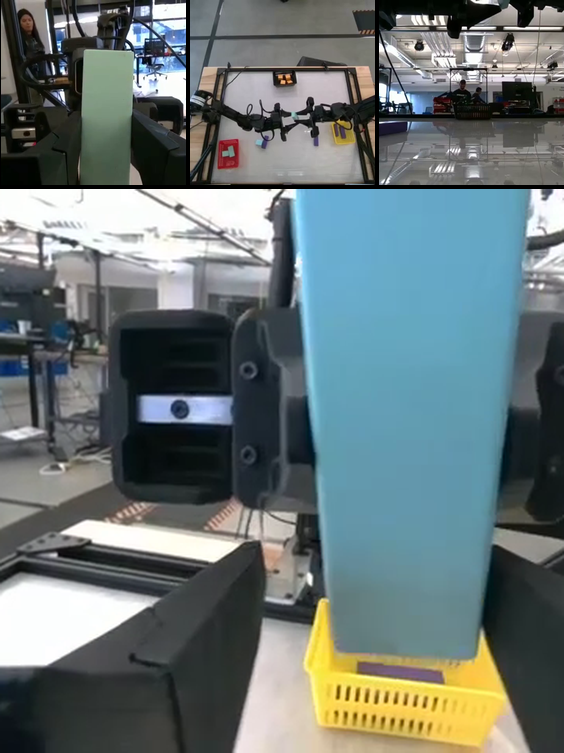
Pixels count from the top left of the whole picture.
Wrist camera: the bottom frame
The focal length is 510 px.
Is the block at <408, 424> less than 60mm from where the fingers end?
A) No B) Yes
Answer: B)
